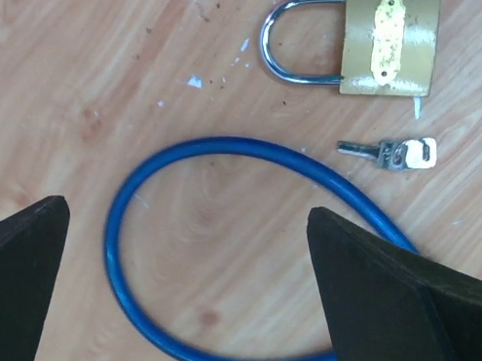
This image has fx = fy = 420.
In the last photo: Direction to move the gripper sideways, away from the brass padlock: left.
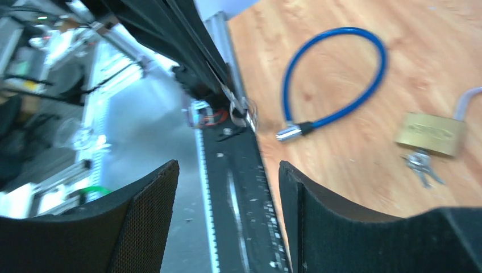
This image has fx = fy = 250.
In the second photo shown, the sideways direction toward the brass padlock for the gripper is right.
